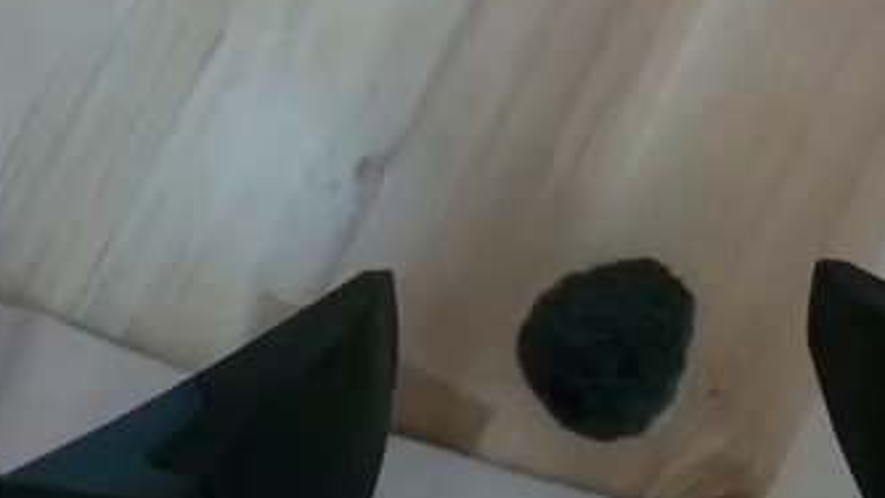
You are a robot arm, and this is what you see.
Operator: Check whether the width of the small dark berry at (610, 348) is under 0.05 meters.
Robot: yes
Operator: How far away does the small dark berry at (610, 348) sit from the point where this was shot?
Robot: 118 millimeters
